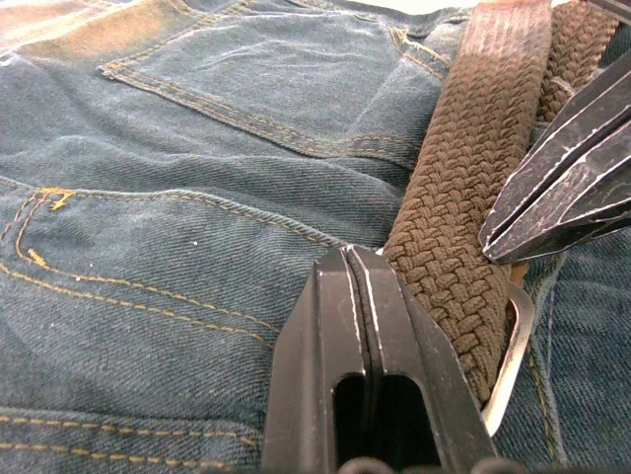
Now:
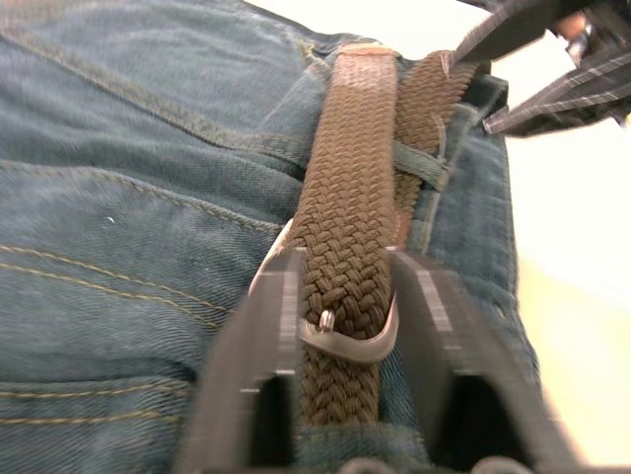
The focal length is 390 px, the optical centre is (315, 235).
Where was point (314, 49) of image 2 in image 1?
[409, 34]
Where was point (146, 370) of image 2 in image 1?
[232, 414]
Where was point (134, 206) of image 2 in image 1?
[218, 227]
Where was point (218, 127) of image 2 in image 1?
[307, 136]
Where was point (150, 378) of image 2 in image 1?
[236, 425]
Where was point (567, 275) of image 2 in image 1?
out of view
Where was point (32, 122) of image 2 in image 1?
[133, 153]
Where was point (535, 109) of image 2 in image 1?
out of view
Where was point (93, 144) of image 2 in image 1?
[183, 168]
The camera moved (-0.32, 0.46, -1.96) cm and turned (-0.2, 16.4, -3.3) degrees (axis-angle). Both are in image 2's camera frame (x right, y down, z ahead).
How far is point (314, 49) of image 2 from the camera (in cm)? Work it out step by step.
Match in image 1: (409, 34)
Lens distortion: small
With the camera's turn undone = (409, 34) rotated by (0.2, -16.4, 3.3) degrees = (307, 41)
Parallax in y = 41 - 49 = -8 px, too small to triangulate
Depth by eye ≈ 26.4 cm
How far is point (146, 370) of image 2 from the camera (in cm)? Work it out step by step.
Match in image 1: (232, 414)
Lens distortion: small
With the camera's turn undone = (232, 414) rotated by (0.2, -16.4, 3.3) degrees = (92, 424)
Parallax in x = 92 - 146 = -54 px
Pixels from centre = 92 - 315 = -223 px
Depth = (focal length × move right - pixels from centre × move ahead) / parallax = (390 × (-0.32) - (-223) × (-1.96)) / (-54) = (-124.8 - 437.08) / (-54) = -561.88 / (-54) = 10.4 cm
